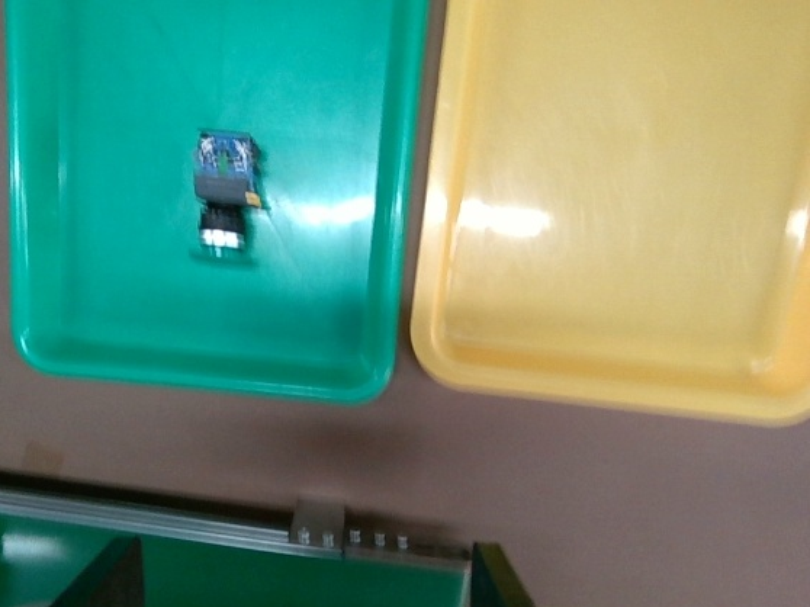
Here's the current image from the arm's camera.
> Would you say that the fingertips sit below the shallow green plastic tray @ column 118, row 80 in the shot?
yes
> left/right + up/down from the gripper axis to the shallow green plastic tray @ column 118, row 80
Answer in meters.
left 0.136 and up 0.210
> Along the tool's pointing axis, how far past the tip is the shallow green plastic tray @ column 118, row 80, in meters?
0.223
